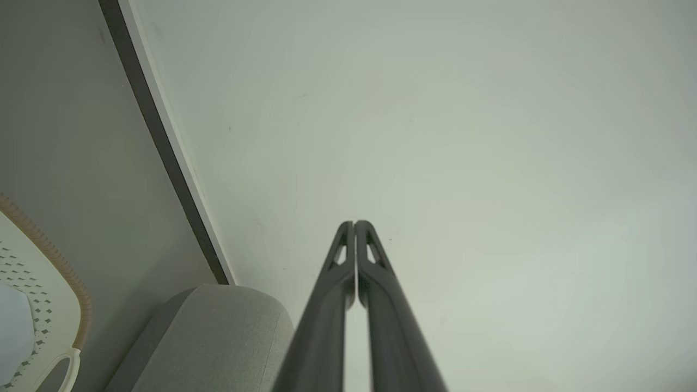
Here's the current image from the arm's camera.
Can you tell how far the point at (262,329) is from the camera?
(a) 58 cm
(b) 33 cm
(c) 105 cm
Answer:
(a) 58 cm
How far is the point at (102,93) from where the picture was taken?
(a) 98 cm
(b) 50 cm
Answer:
(b) 50 cm
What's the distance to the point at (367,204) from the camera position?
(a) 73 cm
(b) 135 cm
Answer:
(a) 73 cm
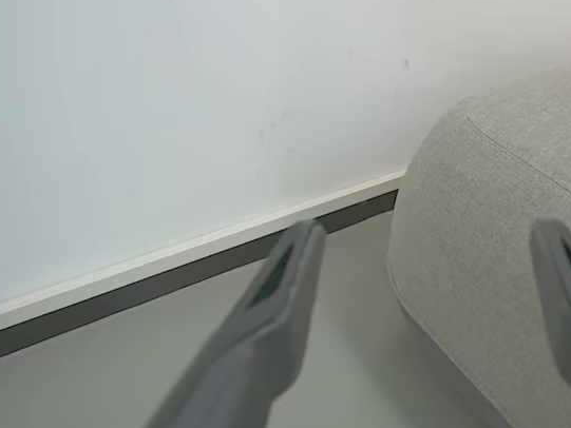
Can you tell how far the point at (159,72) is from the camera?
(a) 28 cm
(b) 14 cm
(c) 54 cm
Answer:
(c) 54 cm
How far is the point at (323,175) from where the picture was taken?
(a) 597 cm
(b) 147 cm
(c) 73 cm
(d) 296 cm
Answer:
(c) 73 cm
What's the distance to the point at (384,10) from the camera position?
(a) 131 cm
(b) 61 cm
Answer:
(b) 61 cm
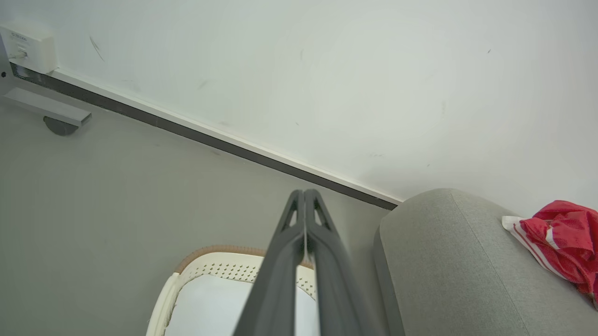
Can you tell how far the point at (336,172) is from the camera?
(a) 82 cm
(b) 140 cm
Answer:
(a) 82 cm
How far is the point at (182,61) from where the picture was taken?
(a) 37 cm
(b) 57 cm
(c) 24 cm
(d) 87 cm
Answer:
(b) 57 cm
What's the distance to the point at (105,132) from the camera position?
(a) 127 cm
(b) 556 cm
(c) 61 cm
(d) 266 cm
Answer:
(c) 61 cm
